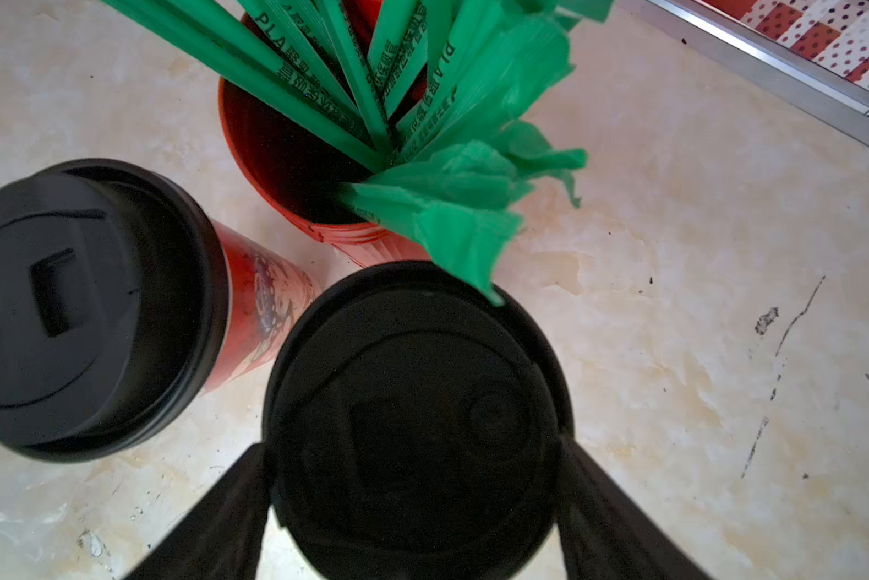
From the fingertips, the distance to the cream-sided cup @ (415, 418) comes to 1.4 cm.
